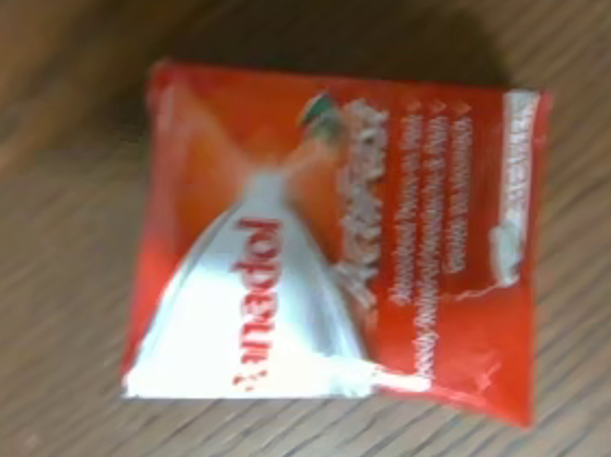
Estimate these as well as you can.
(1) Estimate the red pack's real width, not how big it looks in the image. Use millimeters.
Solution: 78 mm
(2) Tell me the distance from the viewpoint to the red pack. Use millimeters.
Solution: About 140 mm from the camera.
